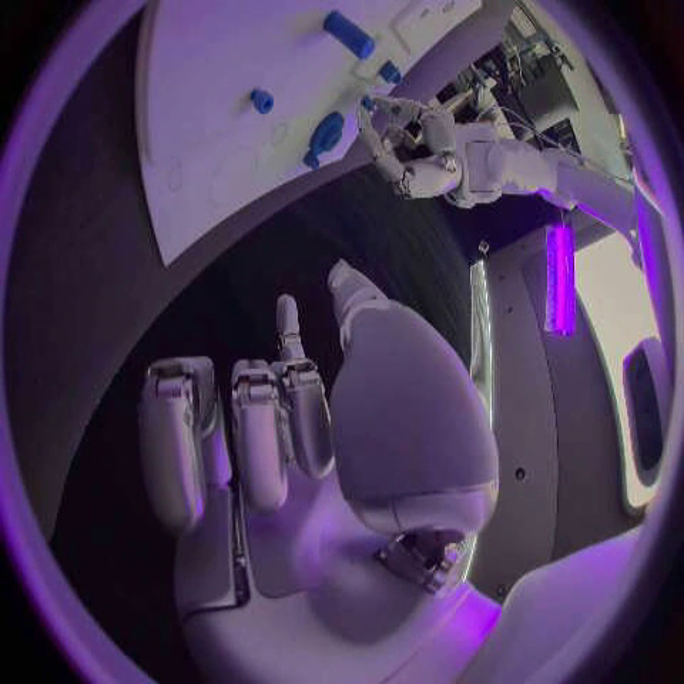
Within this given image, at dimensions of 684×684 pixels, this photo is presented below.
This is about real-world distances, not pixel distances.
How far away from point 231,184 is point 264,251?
17.4 centimetres

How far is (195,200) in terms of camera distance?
0.427 ft

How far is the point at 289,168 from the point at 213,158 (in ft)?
0.501

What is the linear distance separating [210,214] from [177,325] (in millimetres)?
144

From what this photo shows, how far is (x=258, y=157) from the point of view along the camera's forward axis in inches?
6.36

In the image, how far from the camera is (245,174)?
0.167 m

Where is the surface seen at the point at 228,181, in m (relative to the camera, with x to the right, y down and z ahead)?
(-0.111, -0.132, 0.153)

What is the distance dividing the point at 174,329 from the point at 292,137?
0.859ft

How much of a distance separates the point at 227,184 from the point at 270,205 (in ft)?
0.631

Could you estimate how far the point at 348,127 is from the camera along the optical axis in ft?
0.839

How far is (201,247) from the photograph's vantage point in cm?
23.4

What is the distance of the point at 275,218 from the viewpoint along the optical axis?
1.139 feet

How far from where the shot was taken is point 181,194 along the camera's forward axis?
110 mm

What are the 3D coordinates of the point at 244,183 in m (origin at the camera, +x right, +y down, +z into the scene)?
(-0.106, -0.147, 0.177)

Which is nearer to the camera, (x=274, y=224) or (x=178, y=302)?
(x=178, y=302)

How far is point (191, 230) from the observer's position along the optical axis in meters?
0.154

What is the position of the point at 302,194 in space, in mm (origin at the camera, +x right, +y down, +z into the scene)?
(-80, -278, 397)

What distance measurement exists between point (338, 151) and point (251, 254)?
9.68 inches

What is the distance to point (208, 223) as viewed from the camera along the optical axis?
0.173 metres
